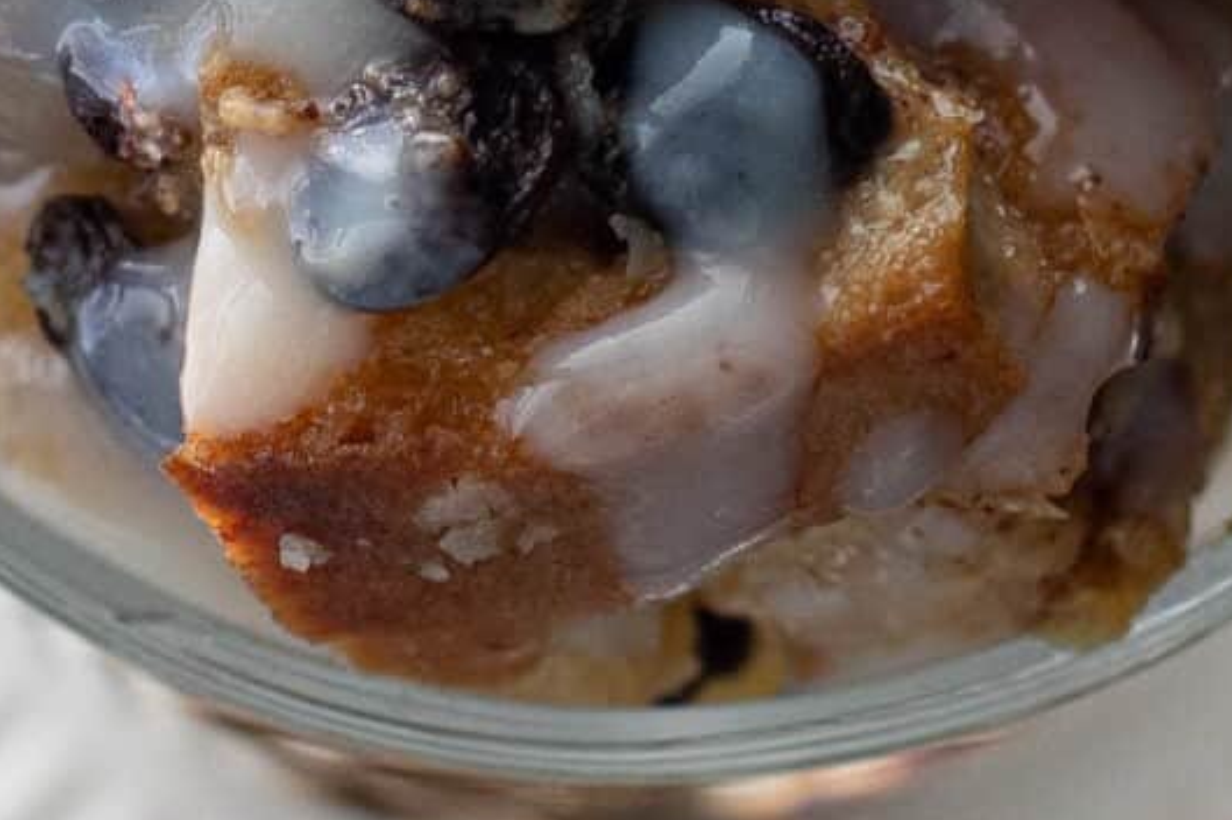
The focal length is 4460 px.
Range to the custard soaked bread piece at (664, 439)? Tell me briefly.
It's roughly 6.9in from the lens.
